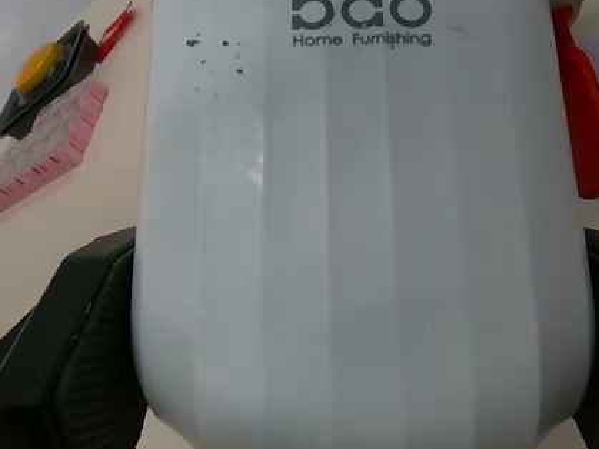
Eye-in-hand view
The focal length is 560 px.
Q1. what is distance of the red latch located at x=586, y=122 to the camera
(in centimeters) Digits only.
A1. 9.2

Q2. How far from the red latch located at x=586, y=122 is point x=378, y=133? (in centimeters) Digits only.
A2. 4.4

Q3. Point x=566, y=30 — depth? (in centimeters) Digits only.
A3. 9.0

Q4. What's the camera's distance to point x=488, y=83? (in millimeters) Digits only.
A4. 72

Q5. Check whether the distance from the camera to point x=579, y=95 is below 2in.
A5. No

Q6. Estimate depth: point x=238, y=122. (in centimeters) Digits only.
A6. 7.2

